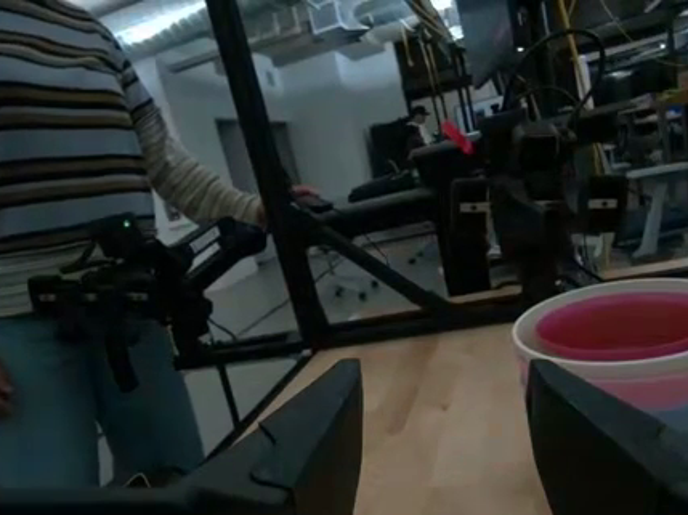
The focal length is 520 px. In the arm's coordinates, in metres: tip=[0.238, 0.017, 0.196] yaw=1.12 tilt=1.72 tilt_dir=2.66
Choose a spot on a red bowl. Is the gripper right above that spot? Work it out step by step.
Red bowl: at (634, 326)
Going straight down, the gripper lands: below the picture
Offset right in the picture ≈ 0.158 m
Offset up in the picture ≈ 0.281 m
Picture right, in the arm's axes = (cos(yaw), sin(yaw)) = (cos(1.12), sin(1.12)) = (0.436, 0.900)
Picture up, in the arm's axes = (-sin(yaw), cos(yaw)) = (-0.900, 0.436)
Move = offset right × picture right + offset up × picture up = 0.158 × (0.436, 0.900) + 0.281 × (-0.900, 0.436) = (-0.184, 0.265) m
Target = tip + move = (0.238, 0.017) + (-0.184, 0.265) = (0.054, 0.282) m
Distance to move = √((-0.184)² + 0.265²) = 0.323 m
Lined up (within 0.02 m)? 0.323 ≥ 0.02, so no
